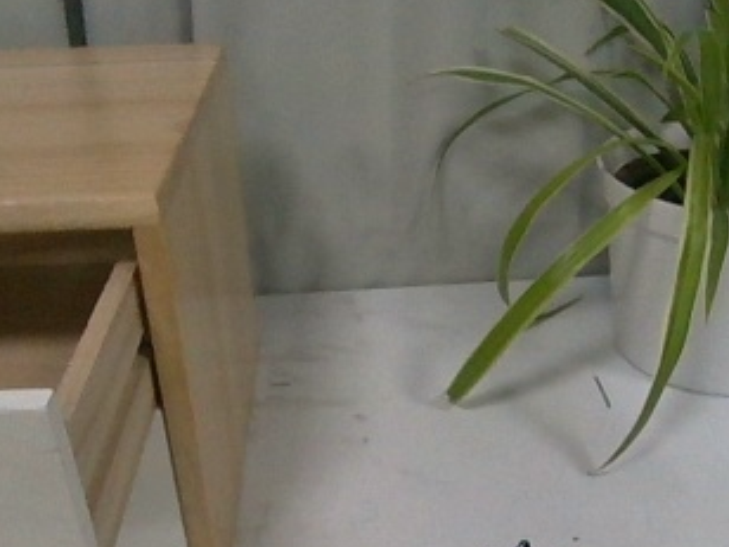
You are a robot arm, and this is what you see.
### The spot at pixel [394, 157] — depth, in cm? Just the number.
69.6

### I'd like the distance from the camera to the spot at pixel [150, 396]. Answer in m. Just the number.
0.383

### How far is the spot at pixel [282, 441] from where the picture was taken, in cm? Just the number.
57.2

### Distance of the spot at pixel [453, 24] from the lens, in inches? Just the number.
25.6

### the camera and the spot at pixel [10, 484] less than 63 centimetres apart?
yes

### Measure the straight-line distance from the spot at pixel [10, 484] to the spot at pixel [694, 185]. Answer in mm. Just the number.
386

